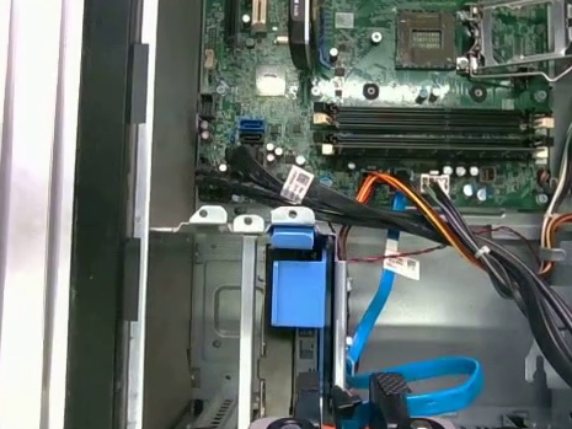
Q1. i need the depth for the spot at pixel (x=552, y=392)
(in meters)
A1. It's about 0.320 meters away.

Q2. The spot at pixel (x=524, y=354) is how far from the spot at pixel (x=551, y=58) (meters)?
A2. It comes to 0.204 meters.

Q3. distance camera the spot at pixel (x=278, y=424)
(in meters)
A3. The camera is 0.120 meters from the spot at pixel (x=278, y=424).

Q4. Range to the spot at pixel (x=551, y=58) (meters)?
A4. Estimated at 0.304 meters.

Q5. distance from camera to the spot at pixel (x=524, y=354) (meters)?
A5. That's 0.337 meters.

